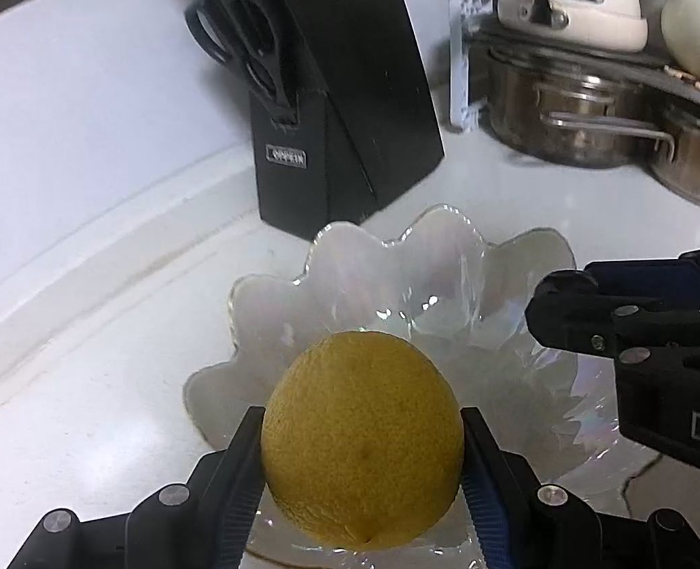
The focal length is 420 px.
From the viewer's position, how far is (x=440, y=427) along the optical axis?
0.09m

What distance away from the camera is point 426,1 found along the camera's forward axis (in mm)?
407

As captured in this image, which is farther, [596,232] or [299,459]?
[596,232]

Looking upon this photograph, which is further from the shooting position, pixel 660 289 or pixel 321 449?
pixel 660 289

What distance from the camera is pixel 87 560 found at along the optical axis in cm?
5.5

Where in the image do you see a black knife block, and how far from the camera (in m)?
[347,79], 0.255 m

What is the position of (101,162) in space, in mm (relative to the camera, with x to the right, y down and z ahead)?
(-189, -95, 269)

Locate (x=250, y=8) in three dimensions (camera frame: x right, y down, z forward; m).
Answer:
(-0.058, -0.160, 0.199)

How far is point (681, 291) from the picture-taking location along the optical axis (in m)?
0.11

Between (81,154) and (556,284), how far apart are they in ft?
1.03

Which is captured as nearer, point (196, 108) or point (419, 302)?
point (419, 302)

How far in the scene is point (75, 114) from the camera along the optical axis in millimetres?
237

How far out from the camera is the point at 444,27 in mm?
442

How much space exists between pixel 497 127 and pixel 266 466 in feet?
1.48

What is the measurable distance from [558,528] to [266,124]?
30.1cm

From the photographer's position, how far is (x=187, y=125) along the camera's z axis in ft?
1.00

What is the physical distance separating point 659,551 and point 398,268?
0.623 feet

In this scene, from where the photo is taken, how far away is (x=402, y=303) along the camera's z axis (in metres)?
0.23

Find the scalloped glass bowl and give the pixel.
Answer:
(408, 283)
